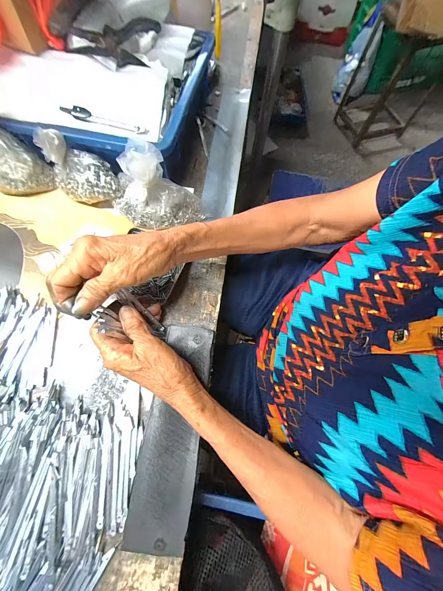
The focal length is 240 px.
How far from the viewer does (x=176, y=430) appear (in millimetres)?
252

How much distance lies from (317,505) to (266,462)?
52mm

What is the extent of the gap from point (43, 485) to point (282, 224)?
363mm

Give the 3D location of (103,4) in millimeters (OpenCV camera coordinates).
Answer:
(-156, -385, 314)

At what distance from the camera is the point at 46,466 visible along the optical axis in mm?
228

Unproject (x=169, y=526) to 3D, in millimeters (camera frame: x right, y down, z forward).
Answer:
(-49, 218, 225)

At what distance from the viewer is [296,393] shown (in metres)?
0.276

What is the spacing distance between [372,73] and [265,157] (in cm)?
75.9

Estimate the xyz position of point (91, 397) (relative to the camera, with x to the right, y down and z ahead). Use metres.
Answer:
(-0.149, 0.117, 0.272)

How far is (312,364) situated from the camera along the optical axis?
0.891 feet

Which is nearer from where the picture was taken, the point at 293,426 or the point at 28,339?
the point at 293,426

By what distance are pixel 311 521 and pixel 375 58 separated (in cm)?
192.6

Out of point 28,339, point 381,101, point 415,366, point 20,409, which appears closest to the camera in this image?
point 415,366

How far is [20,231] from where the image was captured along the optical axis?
1.150 feet

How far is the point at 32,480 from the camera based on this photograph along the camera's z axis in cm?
22.5

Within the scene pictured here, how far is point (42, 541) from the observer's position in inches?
8.31

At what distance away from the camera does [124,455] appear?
245 mm

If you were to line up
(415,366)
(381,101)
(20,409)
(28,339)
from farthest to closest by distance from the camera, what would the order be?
(381,101)
(28,339)
(20,409)
(415,366)

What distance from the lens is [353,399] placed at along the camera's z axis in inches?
8.45

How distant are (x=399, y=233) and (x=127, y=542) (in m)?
0.376

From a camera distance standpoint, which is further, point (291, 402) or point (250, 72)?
point (250, 72)

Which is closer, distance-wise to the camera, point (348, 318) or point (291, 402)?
point (348, 318)
